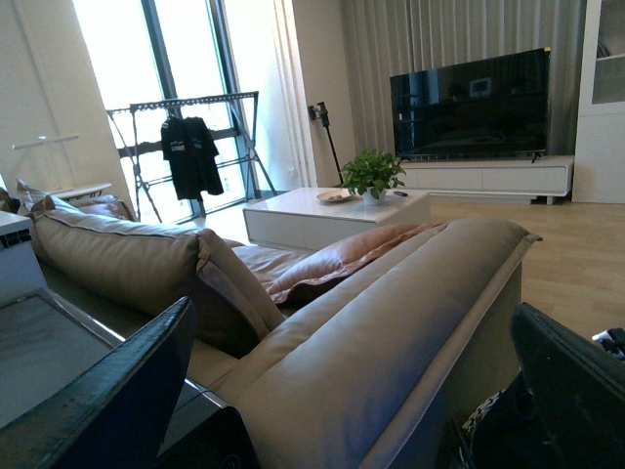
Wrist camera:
Of the two, pixel (102, 380) and pixel (201, 278), which is closest to the camera?
=> pixel (102, 380)
distance camera pixel (120, 240)
[millimeters] Number only.
=> 784
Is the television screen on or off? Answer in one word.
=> Off
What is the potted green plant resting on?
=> The potted green plant is on the low white table.
Determine whether pixel (265, 331) is located at a distance greater than 2000 mm from the camera. Return a boolean.
=> false
pixel (516, 243) vs the beige sofa at pixel (371, 322), which is further away
=> pixel (516, 243)
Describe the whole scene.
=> This is a bright living room with a beige sofa in the foreground and a low white table beyond it. Dark clothing hangs on a drying rack by tall windows, and a large television sits against a curtained wall. Dark gripper fingers show at the lower left and right edges.
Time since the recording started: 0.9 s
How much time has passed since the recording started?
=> 0.9 s have passed since the recording started.
